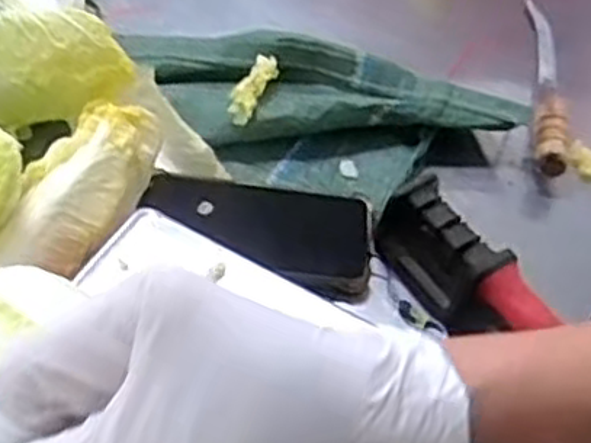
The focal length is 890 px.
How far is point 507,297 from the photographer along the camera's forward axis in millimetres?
555

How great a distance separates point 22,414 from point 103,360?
0.03m

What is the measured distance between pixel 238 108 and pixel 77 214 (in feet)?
0.55

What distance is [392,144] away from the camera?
68.1 cm

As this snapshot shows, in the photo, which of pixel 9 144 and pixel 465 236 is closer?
pixel 9 144

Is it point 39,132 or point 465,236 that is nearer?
point 465,236

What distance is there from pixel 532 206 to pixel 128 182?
29.7 cm

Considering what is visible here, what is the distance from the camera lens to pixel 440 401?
0.24 m

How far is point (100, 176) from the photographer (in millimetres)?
569

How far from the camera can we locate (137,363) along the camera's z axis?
0.721 feet

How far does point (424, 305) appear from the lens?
0.60 m

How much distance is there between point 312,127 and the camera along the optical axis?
2.212 ft

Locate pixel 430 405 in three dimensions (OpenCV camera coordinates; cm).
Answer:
(3.6, 4.9, 23.7)

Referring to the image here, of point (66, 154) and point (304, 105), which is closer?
point (66, 154)

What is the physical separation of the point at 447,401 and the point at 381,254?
15.44 inches

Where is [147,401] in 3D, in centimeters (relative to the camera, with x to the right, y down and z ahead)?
(-3.7, 4.4, 21.7)

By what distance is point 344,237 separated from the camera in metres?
0.63

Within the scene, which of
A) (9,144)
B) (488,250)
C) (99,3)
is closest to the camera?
(9,144)

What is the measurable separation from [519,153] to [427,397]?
1.605 feet

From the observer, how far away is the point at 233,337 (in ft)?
0.75

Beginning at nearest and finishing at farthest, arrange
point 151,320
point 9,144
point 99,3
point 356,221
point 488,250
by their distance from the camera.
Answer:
point 151,320 → point 9,144 → point 488,250 → point 356,221 → point 99,3

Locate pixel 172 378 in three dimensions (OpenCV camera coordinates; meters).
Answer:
(-0.031, 0.039, 0.220)

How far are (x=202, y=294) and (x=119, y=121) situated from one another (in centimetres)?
39.2
